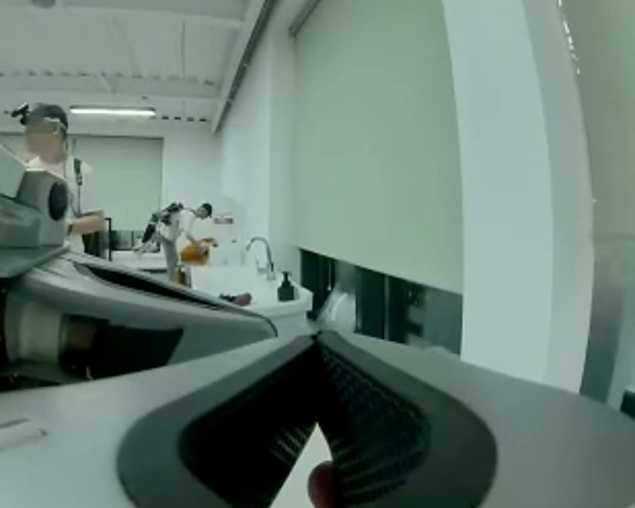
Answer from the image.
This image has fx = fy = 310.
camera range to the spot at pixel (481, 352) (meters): 0.63
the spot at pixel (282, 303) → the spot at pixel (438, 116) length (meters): 0.96
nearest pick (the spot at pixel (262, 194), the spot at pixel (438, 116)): spot at pixel (438, 116)
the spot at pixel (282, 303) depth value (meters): 1.36
